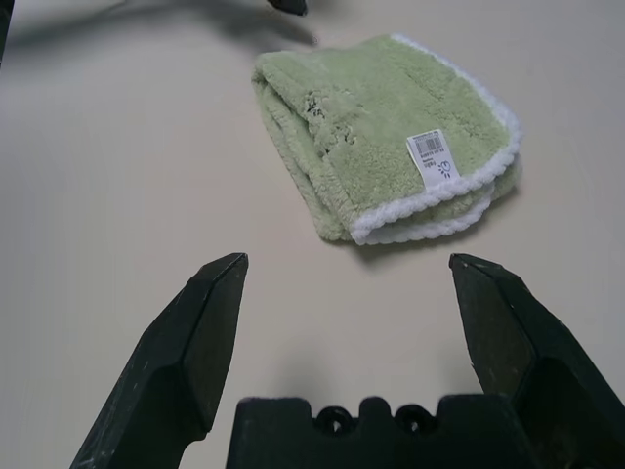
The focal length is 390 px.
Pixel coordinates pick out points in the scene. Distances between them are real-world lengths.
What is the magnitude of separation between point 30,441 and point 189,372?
13.2cm

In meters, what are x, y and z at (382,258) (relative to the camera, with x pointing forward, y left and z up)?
(0.216, -0.042, -0.012)

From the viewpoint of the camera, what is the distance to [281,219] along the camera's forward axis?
0.229m

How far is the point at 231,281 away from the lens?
4.38 inches

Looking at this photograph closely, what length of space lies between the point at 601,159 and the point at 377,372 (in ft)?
0.775

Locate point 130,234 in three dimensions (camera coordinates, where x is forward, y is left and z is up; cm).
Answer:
(21.7, 10.1, 0.1)

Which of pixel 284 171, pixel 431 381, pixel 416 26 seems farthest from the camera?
pixel 416 26

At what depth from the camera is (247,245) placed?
21.7cm

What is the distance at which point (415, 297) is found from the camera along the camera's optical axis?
0.668 ft

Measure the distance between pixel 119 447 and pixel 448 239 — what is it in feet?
0.664

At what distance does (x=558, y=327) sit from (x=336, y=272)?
0.134 meters

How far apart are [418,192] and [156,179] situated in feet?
0.525

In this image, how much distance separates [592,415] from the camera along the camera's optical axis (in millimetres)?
66

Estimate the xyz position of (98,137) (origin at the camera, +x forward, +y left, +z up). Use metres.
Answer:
(0.263, 0.146, 0.069)

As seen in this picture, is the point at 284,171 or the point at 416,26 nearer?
the point at 284,171

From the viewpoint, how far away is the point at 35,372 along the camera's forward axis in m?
0.172

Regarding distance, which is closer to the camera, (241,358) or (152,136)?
(241,358)

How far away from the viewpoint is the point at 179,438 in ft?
0.272

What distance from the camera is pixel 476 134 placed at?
0.225 m

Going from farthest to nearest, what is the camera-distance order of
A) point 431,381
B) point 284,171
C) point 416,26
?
point 416,26 → point 284,171 → point 431,381

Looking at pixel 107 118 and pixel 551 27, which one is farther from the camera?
pixel 551 27

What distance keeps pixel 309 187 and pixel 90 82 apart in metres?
0.204

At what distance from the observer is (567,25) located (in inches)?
15.59
